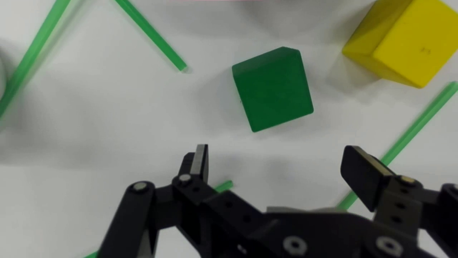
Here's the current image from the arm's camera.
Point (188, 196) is 14.6 centimetres above the table.
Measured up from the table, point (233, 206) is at 15.8 centimetres.
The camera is 23.2 centimetres above the table.
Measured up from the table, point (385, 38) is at 5.1 centimetres.
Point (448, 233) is 15.1 centimetres above the table.
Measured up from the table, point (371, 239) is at 17.5 centimetres.
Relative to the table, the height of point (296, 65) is 5.6 centimetres.
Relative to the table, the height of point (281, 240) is 17.6 centimetres.
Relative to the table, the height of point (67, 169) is 0.0 centimetres.
